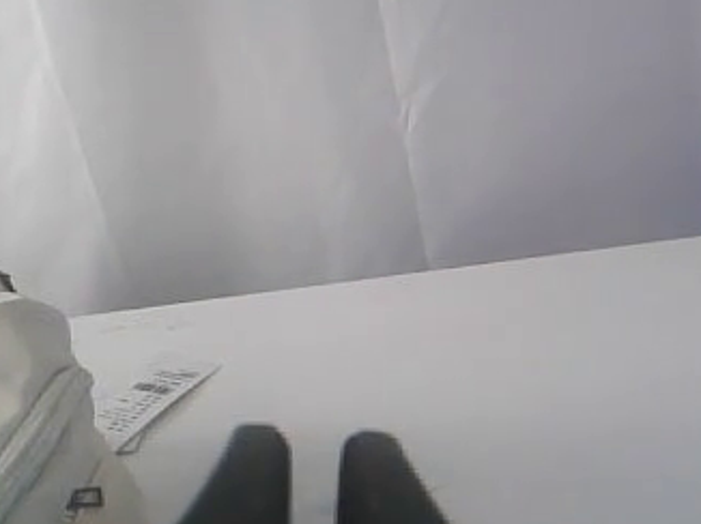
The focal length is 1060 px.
Q: Which of these two is further from the camera: point 644,140, the paper label seen at 151,398? Reply in plain English.
A: Measured from the camera, the farther of point 644,140 and the paper label seen at 151,398 is point 644,140.
Q: depth from camera for point 229,20
Reply in plain English.
A: Seen from the camera, point 229,20 lies at a depth of 29.2 inches.
Q: Quick one: point 168,467 nearer the lens than point 502,153?
A: Yes.
Q: What's the as-the-crow-flies distance from point 229,20 to the paper label seen at 151,398? Reply in plain English.
A: distance from point 229,20 to the paper label seen at 151,398 is roughly 10.7 inches
